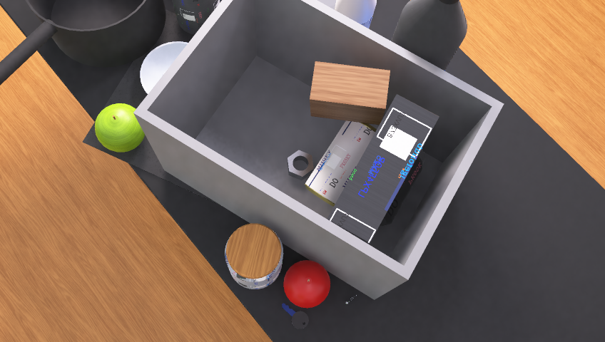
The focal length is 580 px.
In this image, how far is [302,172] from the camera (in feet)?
2.931

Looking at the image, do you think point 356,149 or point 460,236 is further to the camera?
point 460,236

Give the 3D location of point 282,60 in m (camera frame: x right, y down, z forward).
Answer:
(-0.032, -0.179, 0.939)

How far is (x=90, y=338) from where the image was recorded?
167.9 centimetres

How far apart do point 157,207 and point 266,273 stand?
3.703ft

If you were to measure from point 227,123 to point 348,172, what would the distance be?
0.247m

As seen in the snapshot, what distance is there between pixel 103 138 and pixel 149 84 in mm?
126

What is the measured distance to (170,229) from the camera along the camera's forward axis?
1793 mm

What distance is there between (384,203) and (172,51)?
1.558 feet

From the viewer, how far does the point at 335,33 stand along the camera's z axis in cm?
78.4

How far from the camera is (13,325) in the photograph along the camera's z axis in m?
1.679

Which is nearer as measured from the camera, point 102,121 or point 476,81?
point 102,121

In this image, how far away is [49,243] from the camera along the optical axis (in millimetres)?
1759

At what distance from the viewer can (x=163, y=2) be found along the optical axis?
0.975 m

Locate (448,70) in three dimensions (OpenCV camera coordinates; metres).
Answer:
(0.251, -0.172, 0.994)

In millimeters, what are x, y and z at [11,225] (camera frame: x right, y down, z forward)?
(-892, 167, 1769)

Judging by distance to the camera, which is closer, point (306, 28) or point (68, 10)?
point (306, 28)

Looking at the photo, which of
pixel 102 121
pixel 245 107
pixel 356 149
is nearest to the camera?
pixel 356 149

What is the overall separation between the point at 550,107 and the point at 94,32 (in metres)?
1.637

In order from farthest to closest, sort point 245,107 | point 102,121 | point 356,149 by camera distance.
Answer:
point 245,107
point 102,121
point 356,149

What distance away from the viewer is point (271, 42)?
0.906 metres

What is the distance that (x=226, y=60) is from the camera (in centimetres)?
85.8

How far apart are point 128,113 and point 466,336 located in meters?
0.602
